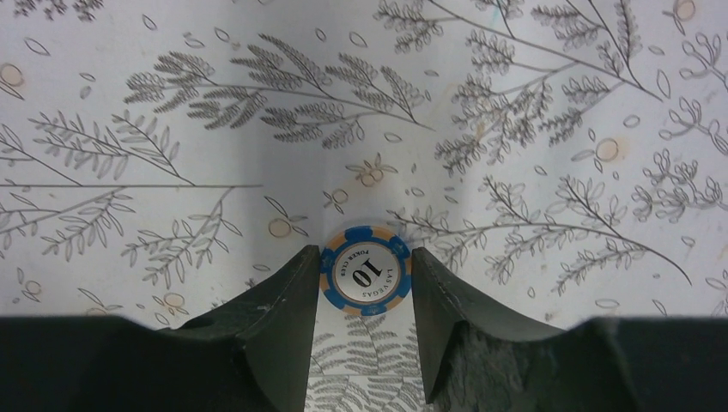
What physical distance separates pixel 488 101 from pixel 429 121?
0.077 ft

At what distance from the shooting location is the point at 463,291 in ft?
0.316

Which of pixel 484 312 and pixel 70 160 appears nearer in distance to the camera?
pixel 484 312

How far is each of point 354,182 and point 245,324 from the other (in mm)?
81

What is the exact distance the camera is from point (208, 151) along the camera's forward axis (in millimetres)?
139

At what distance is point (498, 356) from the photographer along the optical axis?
4.8 centimetres

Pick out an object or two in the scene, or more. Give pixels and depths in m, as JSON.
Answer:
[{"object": "round blue-and-white poker chip", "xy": [367, 279], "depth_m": 0.154}]

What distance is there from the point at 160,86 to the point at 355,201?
0.270ft

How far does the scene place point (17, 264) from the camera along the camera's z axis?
0.484ft

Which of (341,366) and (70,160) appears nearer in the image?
(70,160)

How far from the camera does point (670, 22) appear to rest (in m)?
0.135

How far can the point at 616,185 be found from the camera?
151 millimetres

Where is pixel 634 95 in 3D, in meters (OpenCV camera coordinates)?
(0.103, -0.044, 0.142)

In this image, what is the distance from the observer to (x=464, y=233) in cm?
15.3

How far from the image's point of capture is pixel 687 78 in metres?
0.141

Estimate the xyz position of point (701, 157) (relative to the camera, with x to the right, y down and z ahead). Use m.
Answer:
(0.136, -0.022, 0.150)
